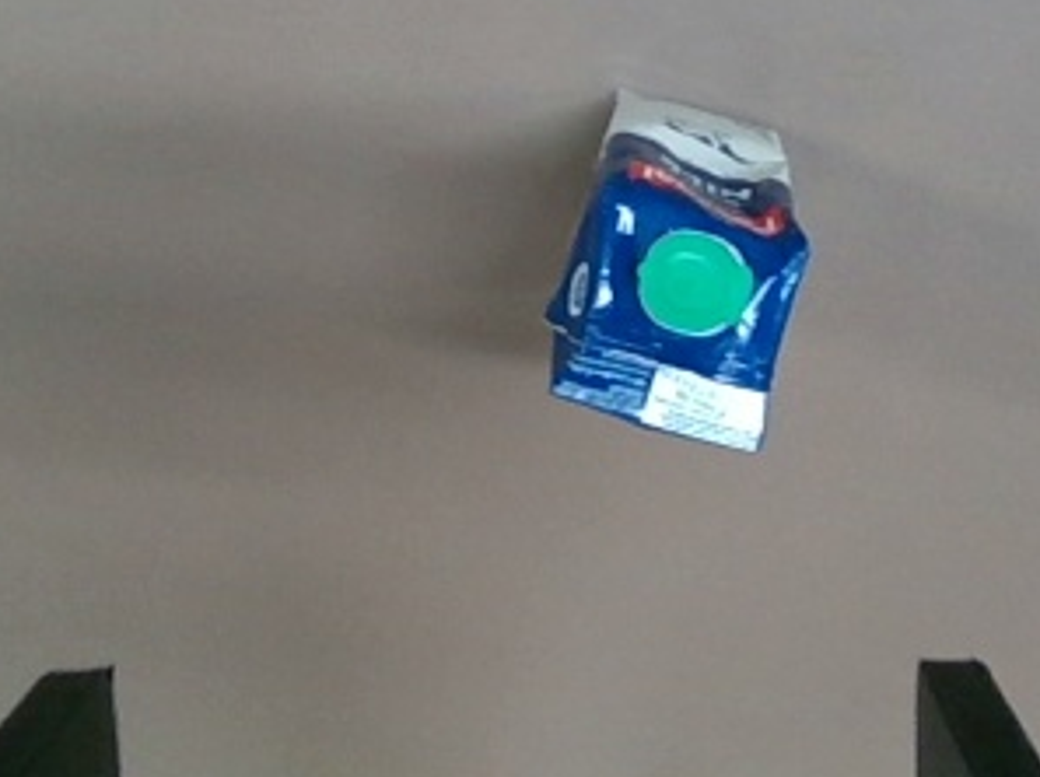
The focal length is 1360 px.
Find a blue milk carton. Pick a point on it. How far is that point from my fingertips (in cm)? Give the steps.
Where the fingertips would meet: pixel (518, 687), depth ~ 16.4 cm
Blue milk carton: pixel (688, 260), depth ~ 42.0 cm
Forward = object depth - fingertip depth = 42.0 - 16.4 = 25.6 cm
Right of the fingertips ~ 3.6 cm
Down from the fingertips ~ -3.9 cm
Total distance = sqrt(forward**2 + right**2 + down**2) = sqrt(25.6**2 + 3.6**2 + (-3.9)**2) = 26.1 cm
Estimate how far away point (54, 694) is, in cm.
14.4
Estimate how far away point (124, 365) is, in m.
0.639
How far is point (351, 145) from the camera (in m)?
0.619
